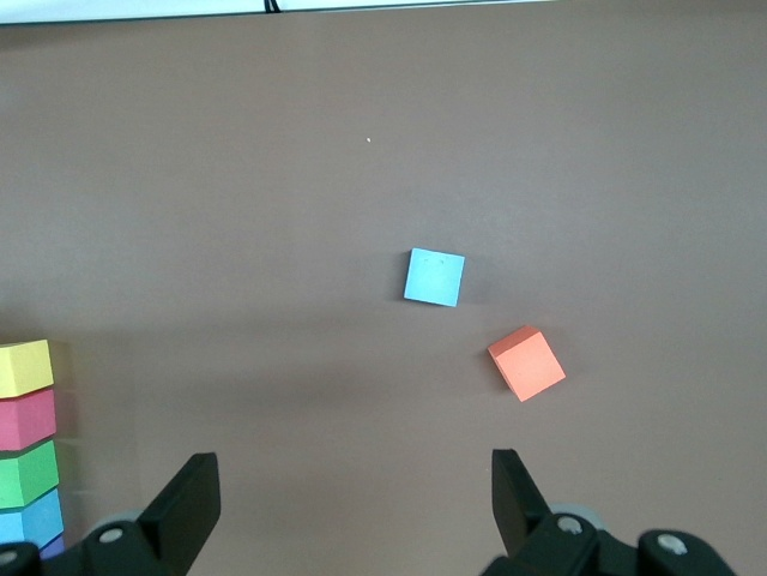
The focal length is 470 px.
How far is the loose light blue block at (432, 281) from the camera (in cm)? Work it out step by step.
Actual size ≈ 6.1 cm
Edge pixels: (429, 303), (438, 250)
Size in the image = √((438 - 429)² + (303 - 250)²) = 54 px
Distance = focal length × actual size / size in the image = 470 × 6.1 / 54 = 53.1 cm
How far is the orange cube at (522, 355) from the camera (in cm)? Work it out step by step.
Actual size ≈ 7.9 cm
Edge pixels: (510, 333), (542, 391)
Size in the image = √((542 - 510)² + (391 - 333)²) = 66 px
Distance = focal length × actual size / size in the image = 470 × 7.9 / 66 = 56.3 cm
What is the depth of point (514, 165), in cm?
58.3
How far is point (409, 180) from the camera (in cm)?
58.7
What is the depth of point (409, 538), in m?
0.61
